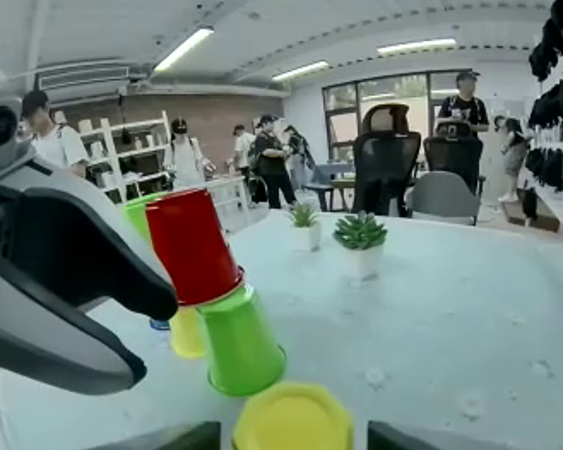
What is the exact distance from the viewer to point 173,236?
0.173m

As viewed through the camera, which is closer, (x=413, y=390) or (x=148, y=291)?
(x=148, y=291)

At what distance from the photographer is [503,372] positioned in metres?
0.147

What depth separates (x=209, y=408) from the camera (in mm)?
165

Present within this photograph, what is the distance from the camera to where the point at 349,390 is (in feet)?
0.538

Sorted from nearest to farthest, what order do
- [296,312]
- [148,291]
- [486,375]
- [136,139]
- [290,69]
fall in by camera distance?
[148,291] → [486,375] → [296,312] → [136,139] → [290,69]

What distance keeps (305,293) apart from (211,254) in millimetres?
173

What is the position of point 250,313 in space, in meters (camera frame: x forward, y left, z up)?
(0.175, 0.023, -0.063)

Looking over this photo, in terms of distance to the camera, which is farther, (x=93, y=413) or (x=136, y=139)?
(x=136, y=139)

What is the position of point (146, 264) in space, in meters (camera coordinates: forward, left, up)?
(0.125, 0.070, -0.018)

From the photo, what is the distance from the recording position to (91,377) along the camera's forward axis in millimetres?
67

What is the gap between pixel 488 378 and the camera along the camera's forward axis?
14.5cm

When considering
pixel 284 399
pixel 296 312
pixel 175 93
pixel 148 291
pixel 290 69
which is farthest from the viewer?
pixel 290 69

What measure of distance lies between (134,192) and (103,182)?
516 mm

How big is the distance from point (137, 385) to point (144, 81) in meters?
5.004

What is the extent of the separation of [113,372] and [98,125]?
4.990 meters

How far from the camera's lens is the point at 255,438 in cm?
7.2

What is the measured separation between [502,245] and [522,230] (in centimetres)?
319.0

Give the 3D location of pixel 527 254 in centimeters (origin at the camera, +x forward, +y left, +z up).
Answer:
(34.5, -42.7, -2.3)

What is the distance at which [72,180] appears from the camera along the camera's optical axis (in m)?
0.125

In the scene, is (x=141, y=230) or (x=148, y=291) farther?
(x=141, y=230)

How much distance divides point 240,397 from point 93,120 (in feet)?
16.406

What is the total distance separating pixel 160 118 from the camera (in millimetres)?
4487
